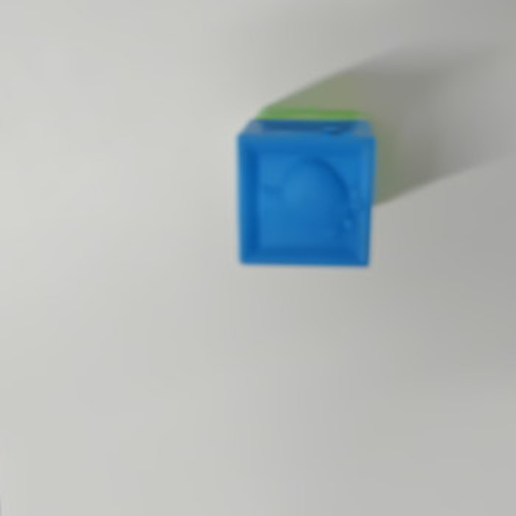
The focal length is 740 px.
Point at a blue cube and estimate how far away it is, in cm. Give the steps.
Position in the image: (305, 170)
Opposite edges: (239, 192), (373, 192)
Size in pixels = 373 − 239 = 134 px
Actual size ≈ 5.3 cm
Depth = focal length × actual size / size in pixels = 740 × 5.3 / 134 = 29.3 cm
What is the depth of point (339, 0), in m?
0.37
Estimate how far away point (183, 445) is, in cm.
44.1
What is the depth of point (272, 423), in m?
0.44
